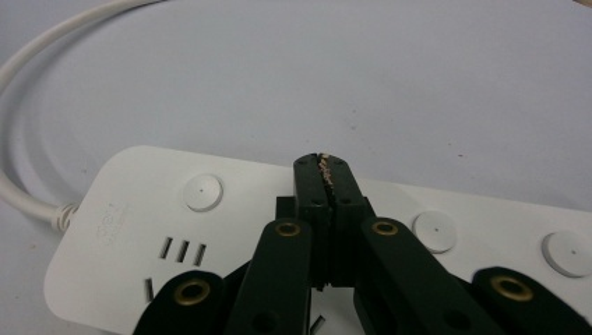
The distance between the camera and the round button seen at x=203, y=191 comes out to 11.3 cm.
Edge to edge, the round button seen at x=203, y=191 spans 1.4 cm.
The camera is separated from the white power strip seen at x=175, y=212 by 11.1 cm.
